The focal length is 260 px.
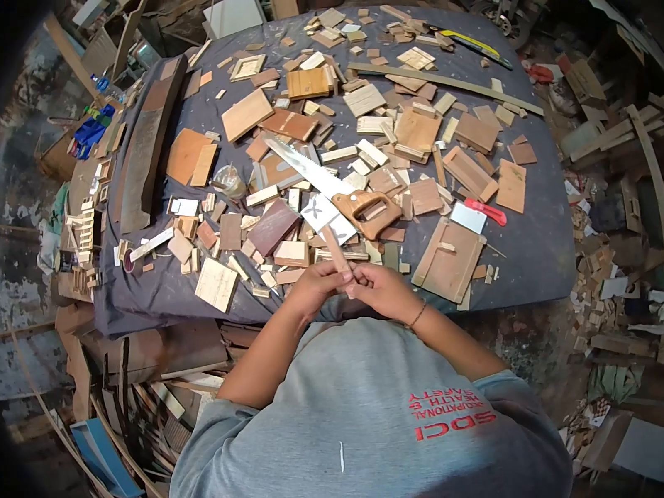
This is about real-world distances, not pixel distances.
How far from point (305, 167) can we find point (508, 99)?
27.04 inches

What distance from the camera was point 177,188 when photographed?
69.7 centimetres

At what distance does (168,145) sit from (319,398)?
92.3 centimetres

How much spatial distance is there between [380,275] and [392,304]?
1.95 inches

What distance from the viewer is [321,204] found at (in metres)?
0.60

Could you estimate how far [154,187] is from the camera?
2.322ft

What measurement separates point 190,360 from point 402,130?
1362 millimetres

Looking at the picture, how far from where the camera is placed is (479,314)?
1.21 meters

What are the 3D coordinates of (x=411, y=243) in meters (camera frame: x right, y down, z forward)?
(0.191, -0.014, 0.594)

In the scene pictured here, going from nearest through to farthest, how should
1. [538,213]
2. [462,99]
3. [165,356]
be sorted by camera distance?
[538,213], [462,99], [165,356]

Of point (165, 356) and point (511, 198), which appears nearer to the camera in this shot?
point (511, 198)

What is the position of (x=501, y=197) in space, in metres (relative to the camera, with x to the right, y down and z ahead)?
(0.441, -0.139, 0.555)

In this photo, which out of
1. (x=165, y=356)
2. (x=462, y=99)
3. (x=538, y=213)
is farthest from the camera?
(x=165, y=356)

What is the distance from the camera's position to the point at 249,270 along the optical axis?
2.069 ft

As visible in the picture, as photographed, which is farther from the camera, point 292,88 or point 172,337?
point 172,337

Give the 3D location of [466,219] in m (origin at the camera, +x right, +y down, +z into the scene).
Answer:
(0.330, -0.076, 0.567)

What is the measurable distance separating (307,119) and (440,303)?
0.60 m

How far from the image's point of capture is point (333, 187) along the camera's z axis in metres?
0.59

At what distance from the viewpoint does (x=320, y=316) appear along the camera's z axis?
1.983ft

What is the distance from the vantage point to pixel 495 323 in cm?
121.0

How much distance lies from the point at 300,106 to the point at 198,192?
0.39 metres

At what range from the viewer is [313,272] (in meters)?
0.43

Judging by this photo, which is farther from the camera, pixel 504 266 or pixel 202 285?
pixel 202 285
